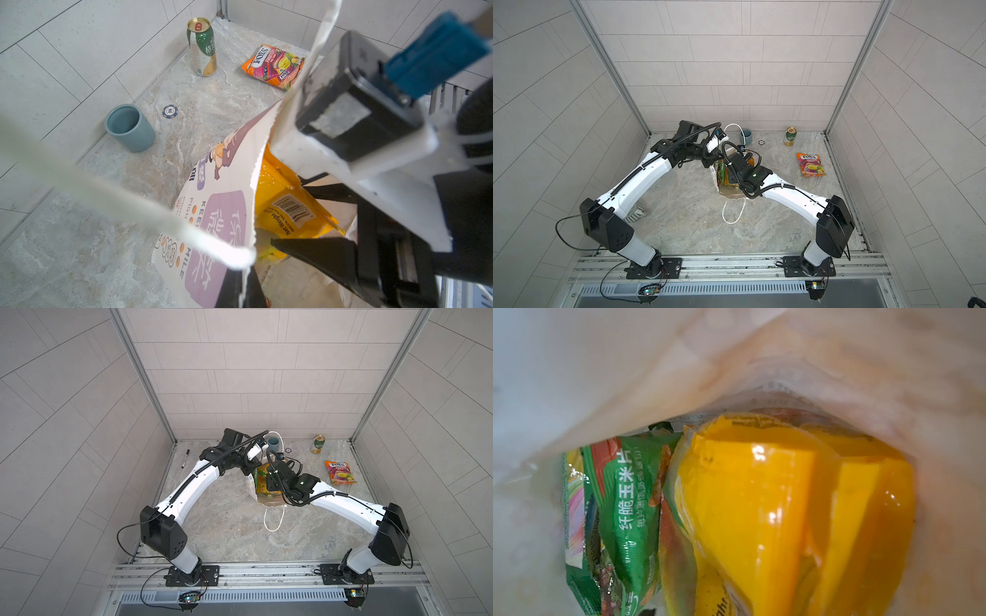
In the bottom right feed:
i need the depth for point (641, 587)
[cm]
roughly 16.3 cm
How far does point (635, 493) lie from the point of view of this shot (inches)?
roughly 5.9 in
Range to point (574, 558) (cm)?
roughly 14.9 cm
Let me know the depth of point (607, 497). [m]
roughly 0.144 m
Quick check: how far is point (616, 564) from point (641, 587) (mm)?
roughly 23 mm
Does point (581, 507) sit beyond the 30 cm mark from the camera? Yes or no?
no
